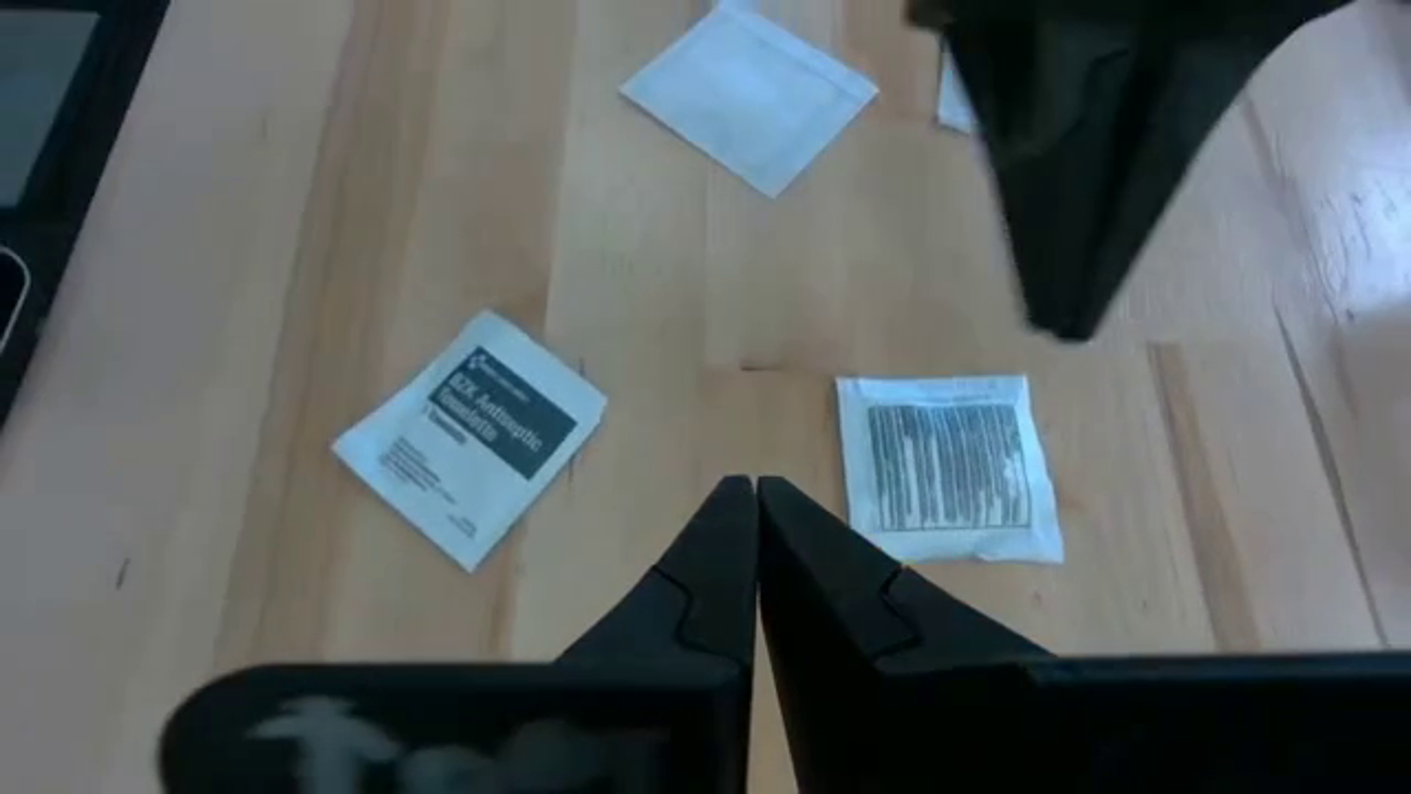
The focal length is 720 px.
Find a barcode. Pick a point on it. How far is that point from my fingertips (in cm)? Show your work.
Where the fingertips would meet: at (772, 517), depth ≈ 10.9 cm
Barcode: at (949, 462), depth ≈ 19.4 cm
Forward = object depth - fingertip depth = 19.4 - 10.9 = 8.5 cm
Right of the fingertips ≈ 5.6 cm
Down from the fingertips ≈ 0.0 cm
Straight-line distance = √(forward² + right² + down²) = √(8.5² + 5.6² + 0.0²) = 10.2 cm
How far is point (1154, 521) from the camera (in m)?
0.19
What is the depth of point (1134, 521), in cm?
19.1
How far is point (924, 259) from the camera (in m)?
0.22
